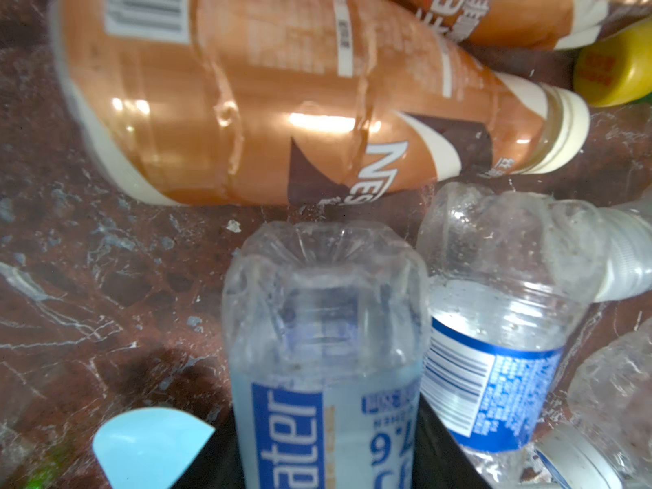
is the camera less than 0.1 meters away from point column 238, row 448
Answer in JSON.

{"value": true}

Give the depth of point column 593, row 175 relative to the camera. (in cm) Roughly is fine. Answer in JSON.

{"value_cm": 15}

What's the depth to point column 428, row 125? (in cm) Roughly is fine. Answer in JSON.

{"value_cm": 8}

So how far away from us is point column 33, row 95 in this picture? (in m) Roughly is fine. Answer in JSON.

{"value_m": 0.10}

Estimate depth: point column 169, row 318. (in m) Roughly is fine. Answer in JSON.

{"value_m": 0.13}

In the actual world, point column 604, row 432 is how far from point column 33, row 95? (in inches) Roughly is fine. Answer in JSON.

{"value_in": 12}

